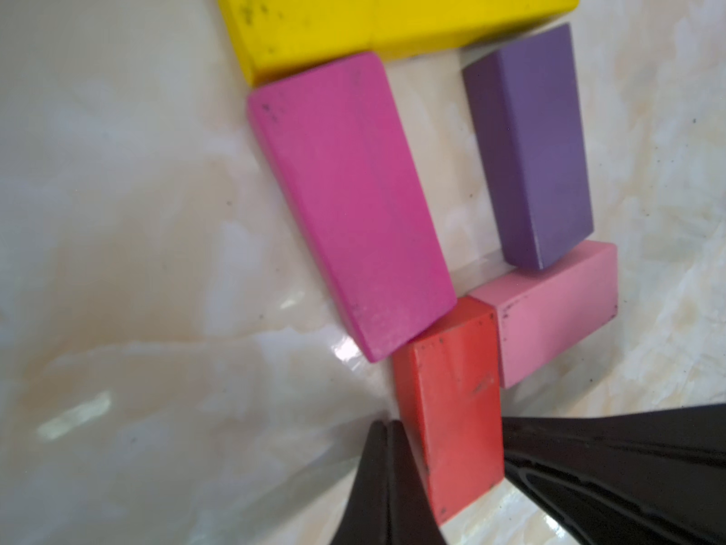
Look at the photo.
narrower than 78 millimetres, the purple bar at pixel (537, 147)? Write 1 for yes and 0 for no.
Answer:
1
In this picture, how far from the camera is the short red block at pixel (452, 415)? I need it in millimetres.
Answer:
Somewhere near 86 millimetres.
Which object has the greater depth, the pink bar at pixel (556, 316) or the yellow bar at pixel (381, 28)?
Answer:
I'd go with the pink bar.
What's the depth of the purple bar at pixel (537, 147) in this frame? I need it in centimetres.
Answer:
Somewhere near 8.6 centimetres.
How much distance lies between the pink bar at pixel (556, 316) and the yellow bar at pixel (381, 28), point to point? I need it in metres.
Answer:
I get 0.093 metres.
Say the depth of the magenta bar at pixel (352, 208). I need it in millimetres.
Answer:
65 millimetres from the camera.
